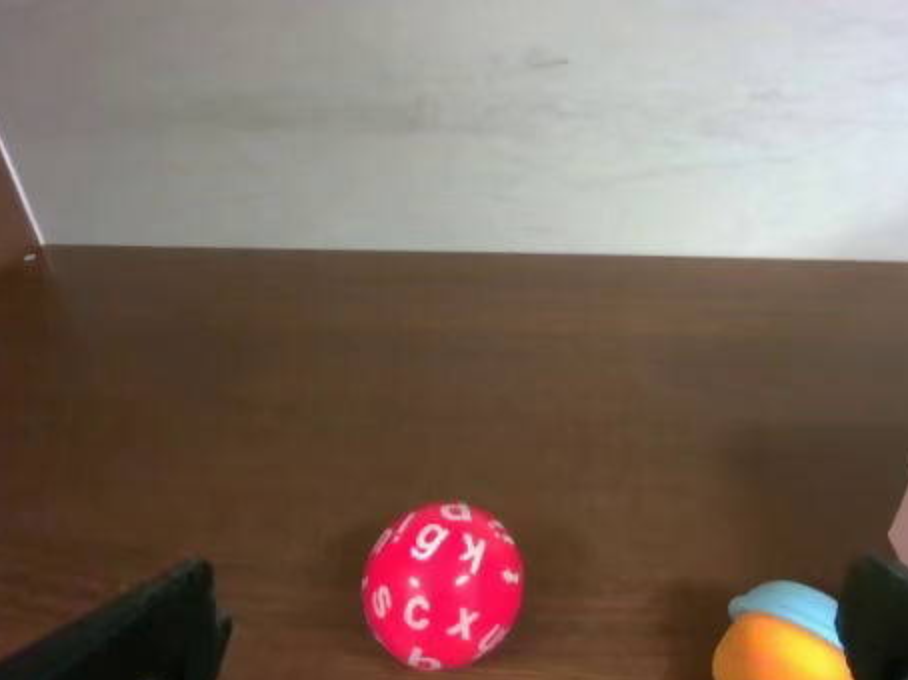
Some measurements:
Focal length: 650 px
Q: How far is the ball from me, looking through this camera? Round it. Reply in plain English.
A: Close to 9 inches.
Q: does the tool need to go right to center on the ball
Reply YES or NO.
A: NO
